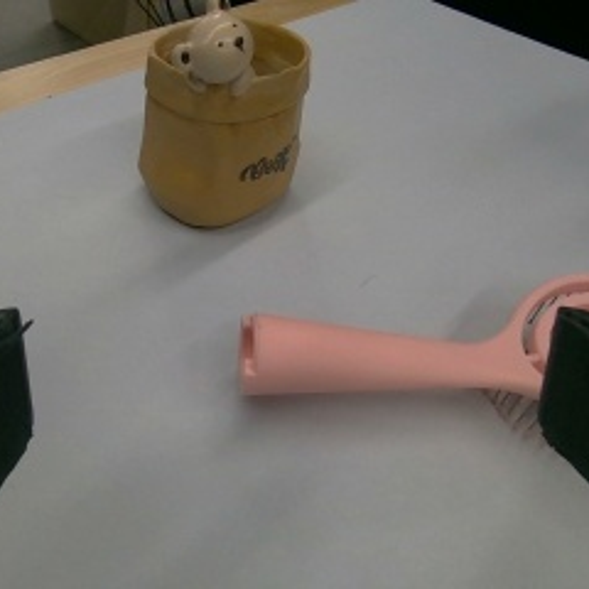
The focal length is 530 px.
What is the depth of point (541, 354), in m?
0.199
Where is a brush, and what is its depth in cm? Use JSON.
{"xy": [369, 359], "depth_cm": 19.3}
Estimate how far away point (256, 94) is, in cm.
23.1
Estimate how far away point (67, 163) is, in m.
0.311
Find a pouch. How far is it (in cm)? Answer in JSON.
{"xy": [222, 123], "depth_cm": 23.5}
